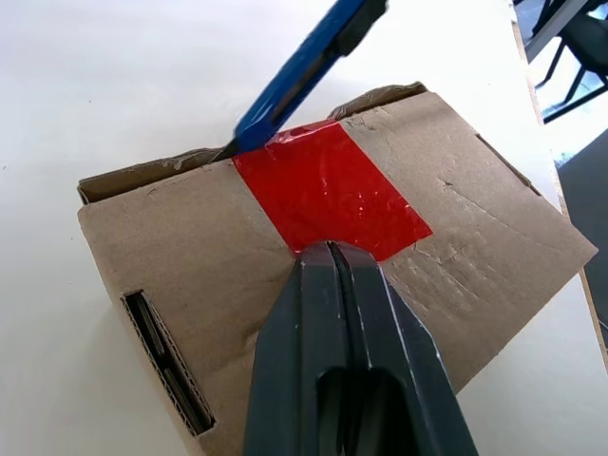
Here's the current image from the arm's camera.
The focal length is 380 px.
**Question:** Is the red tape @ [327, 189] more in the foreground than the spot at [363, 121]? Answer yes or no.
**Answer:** yes

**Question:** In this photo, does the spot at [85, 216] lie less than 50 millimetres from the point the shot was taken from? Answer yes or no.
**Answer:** no

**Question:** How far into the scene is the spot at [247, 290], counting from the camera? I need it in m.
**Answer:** I'd estimate 0.096 metres.

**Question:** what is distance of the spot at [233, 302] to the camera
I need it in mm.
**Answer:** Depth: 93 millimetres.

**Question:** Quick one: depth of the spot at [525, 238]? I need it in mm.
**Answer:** Roughly 128 millimetres.

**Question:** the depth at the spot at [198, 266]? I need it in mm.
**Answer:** It's about 95 millimetres away.

